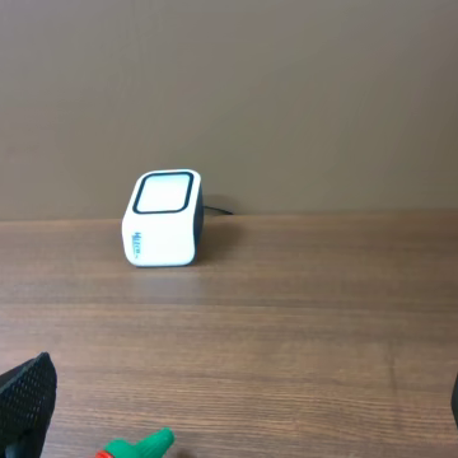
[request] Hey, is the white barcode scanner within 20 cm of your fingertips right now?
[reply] no
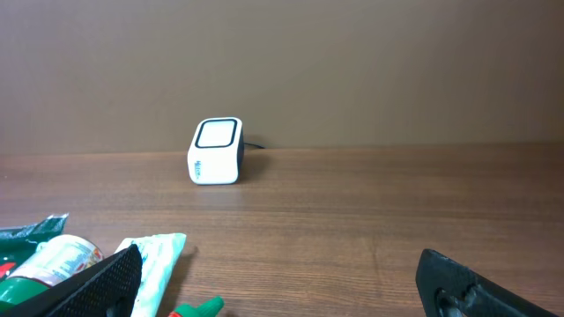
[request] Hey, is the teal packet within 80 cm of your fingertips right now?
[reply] yes
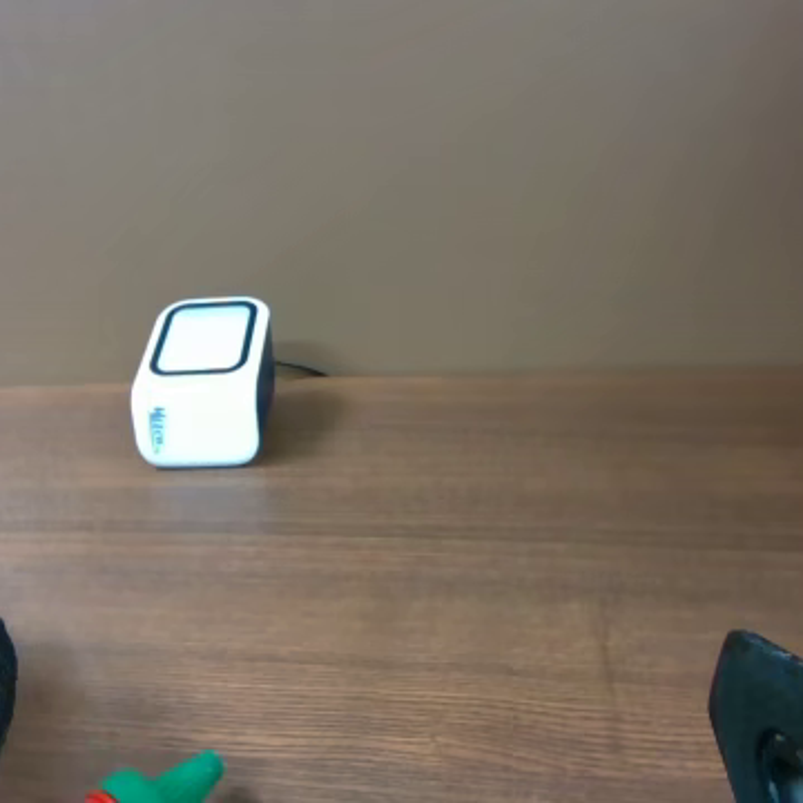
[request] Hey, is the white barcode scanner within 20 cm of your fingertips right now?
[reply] no
